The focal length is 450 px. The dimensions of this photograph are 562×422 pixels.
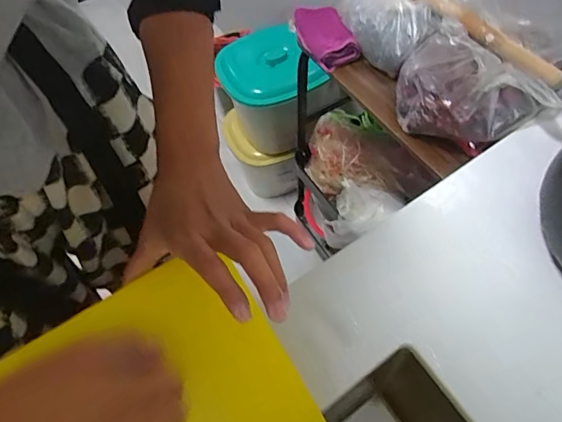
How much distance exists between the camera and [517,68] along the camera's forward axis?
22.24 inches

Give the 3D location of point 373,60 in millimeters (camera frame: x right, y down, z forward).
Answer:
(147, -238, 686)

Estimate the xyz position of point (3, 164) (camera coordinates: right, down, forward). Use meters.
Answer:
(-0.204, -0.036, 0.352)

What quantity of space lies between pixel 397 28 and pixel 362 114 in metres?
0.369

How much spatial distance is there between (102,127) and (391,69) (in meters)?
0.427

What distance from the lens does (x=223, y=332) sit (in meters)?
0.403

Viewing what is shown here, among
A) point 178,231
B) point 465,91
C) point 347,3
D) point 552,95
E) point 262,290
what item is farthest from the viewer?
point 347,3

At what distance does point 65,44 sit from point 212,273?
0.241m

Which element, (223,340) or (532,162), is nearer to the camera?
(223,340)

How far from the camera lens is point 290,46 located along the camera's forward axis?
1.048 metres

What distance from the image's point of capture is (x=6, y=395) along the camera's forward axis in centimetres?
29.9

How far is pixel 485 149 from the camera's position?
58.9 cm

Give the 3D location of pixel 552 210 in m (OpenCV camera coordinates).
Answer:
(0.299, -0.001, 0.470)

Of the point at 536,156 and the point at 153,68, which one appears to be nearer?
the point at 153,68

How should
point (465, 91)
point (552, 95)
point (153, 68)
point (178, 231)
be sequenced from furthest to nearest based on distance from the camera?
1. point (465, 91)
2. point (552, 95)
3. point (153, 68)
4. point (178, 231)

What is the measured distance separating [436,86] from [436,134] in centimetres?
6.9

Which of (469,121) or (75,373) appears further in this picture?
(469,121)

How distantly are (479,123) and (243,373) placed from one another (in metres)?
0.419

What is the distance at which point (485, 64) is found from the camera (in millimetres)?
580

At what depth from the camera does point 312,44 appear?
2.305 feet

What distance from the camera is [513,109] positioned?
1.824ft

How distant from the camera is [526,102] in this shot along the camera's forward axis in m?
0.551

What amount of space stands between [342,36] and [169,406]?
55.9 centimetres
